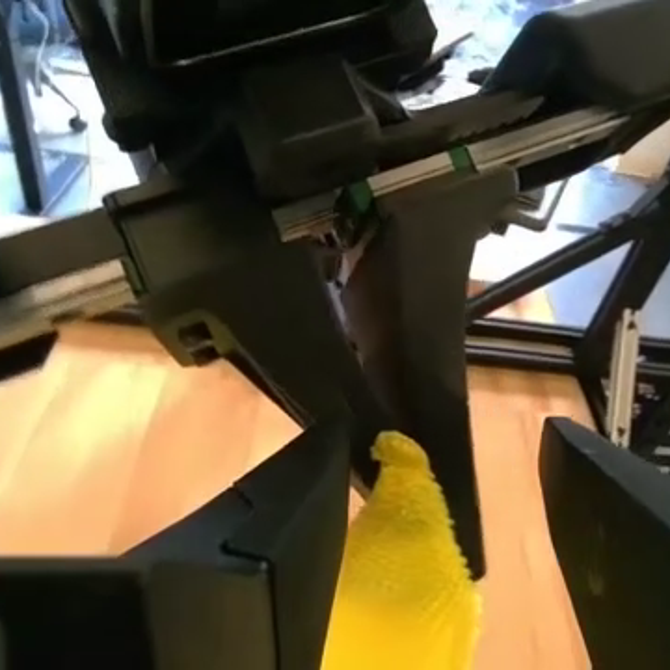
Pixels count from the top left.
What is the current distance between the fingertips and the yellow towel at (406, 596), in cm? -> 3 centimetres
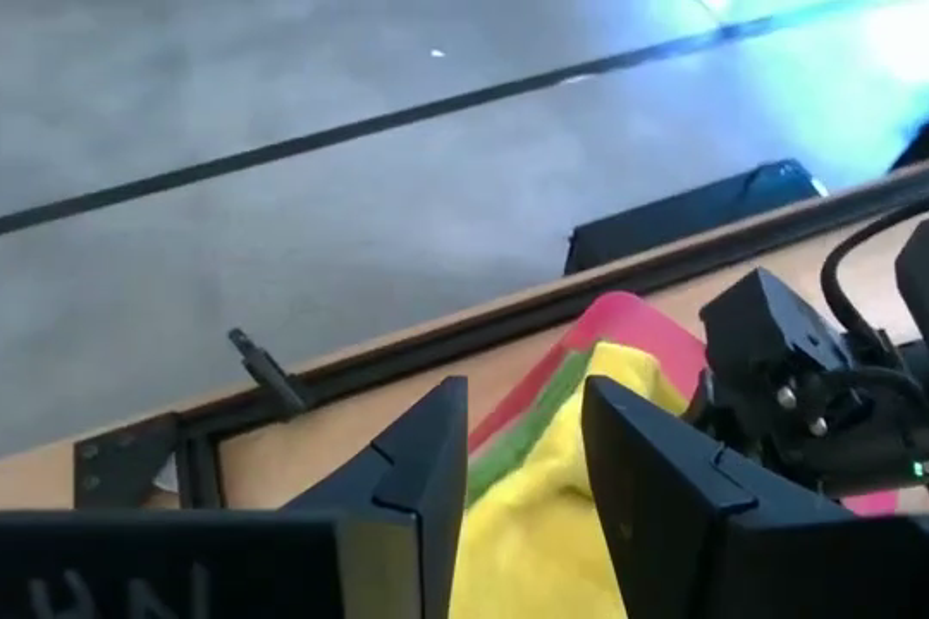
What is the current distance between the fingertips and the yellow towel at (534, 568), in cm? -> 19 centimetres
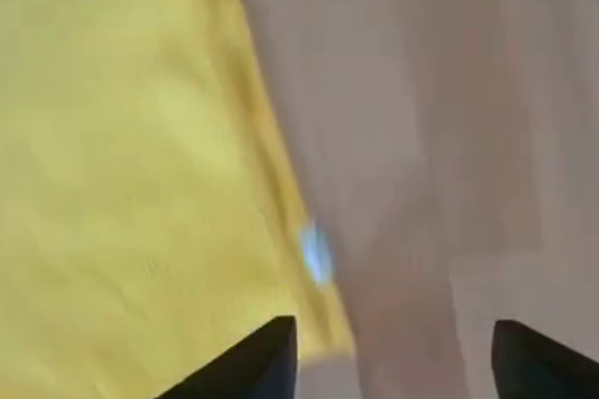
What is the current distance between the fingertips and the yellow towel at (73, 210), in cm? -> 18 centimetres
